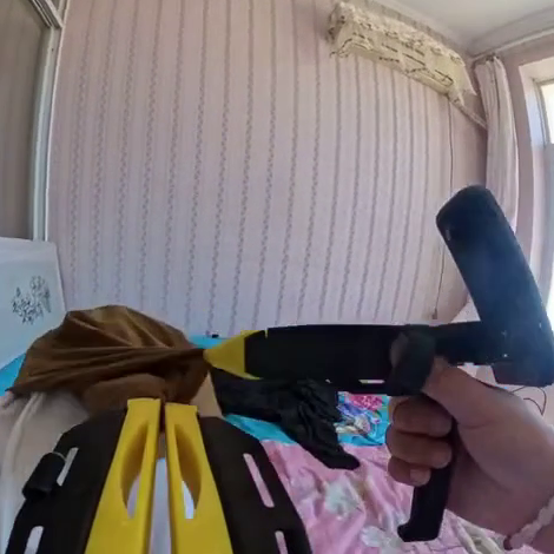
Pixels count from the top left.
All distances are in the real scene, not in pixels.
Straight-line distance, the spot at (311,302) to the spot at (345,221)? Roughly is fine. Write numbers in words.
Fifty-two centimetres
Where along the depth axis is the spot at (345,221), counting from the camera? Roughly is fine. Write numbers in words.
Two hundred five centimetres
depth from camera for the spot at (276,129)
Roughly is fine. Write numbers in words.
One hundred eighty-nine centimetres
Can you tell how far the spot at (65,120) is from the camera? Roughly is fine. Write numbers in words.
One hundred fifty-four centimetres
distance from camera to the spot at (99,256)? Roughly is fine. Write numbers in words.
One hundred sixty-five centimetres
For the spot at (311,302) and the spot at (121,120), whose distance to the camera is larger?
The spot at (311,302)
